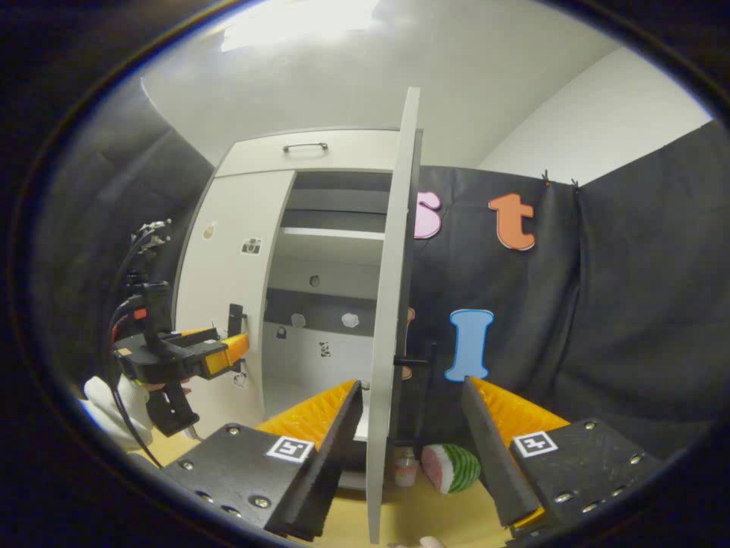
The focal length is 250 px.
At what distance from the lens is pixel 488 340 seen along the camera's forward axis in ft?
2.55

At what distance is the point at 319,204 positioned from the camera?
59.6 centimetres

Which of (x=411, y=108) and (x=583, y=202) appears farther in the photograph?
(x=583, y=202)

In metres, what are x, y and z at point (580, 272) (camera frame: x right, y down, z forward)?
(0.832, -0.012, 0.677)

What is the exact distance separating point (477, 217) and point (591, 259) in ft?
1.68

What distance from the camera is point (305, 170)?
1.653 feet

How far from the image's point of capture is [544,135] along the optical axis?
3.278 ft

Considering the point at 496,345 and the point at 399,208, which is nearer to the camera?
the point at 399,208

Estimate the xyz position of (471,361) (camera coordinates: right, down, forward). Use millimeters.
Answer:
(382, 370, 779)

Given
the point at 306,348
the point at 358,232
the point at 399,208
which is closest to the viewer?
the point at 399,208

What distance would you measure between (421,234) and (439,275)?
0.611 ft

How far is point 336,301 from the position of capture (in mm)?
684

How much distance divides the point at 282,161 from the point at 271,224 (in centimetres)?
19.6

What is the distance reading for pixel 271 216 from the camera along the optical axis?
0.48 meters

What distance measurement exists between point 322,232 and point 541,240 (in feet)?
2.74

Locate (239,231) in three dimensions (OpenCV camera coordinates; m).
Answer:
(-0.282, -0.104, 0.482)

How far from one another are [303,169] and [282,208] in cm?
11.6

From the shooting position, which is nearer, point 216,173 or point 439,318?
point 216,173

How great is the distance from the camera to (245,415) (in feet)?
1.33

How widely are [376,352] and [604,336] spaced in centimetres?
88.1

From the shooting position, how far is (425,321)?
0.84 m

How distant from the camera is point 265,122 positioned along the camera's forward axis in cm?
146.3

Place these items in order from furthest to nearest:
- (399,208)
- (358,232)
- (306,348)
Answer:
(306,348), (358,232), (399,208)
